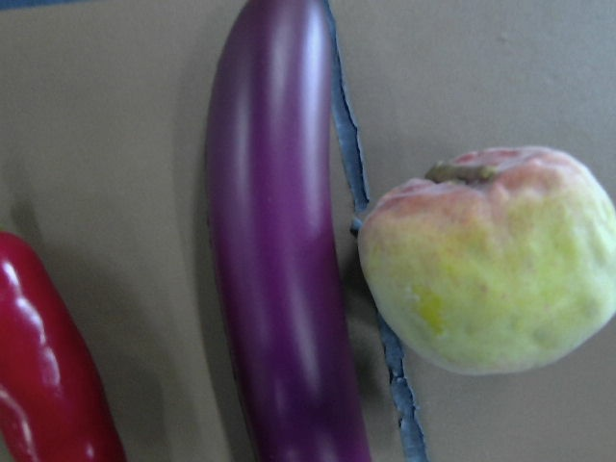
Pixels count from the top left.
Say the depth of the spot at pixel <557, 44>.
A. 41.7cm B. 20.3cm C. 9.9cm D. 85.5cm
B. 20.3cm
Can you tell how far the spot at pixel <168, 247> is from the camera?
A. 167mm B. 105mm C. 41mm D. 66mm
A. 167mm
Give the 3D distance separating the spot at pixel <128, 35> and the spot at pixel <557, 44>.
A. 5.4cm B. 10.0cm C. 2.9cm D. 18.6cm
D. 18.6cm
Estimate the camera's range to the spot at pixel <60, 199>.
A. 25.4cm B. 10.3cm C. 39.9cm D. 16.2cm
D. 16.2cm
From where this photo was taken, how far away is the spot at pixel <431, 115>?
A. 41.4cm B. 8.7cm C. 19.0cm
C. 19.0cm
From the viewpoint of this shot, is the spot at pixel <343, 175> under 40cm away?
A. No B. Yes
B. Yes
